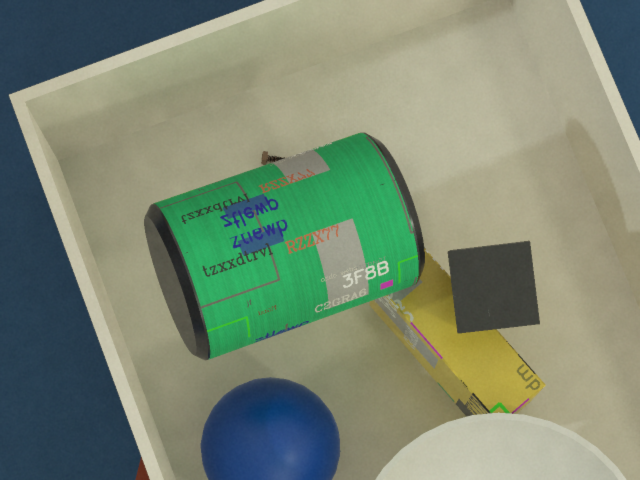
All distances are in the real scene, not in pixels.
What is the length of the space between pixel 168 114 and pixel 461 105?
151mm

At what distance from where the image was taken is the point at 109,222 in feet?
3.322

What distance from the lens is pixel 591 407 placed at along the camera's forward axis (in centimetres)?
99.4

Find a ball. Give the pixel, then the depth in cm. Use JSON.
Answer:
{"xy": [270, 434], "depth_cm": 91.8}

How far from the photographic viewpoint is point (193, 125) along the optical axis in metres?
1.022

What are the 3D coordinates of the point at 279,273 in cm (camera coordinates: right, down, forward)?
(-1.8, 1.5, 86.0)

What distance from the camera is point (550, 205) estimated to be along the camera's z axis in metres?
1.014

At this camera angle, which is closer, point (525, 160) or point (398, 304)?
point (398, 304)

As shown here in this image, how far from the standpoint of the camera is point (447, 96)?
3.364ft

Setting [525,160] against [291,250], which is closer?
[291,250]

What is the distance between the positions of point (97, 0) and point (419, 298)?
24.9 centimetres

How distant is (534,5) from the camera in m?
0.982

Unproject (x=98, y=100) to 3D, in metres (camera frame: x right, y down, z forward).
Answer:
(-0.105, -0.066, 0.945)

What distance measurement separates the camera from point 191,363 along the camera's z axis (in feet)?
3.277

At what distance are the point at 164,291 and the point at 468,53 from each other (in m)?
0.226

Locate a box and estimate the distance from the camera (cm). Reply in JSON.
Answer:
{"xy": [454, 356], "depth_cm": 92.5}

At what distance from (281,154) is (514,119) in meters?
0.121

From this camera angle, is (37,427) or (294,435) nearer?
(294,435)

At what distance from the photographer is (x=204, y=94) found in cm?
100.3
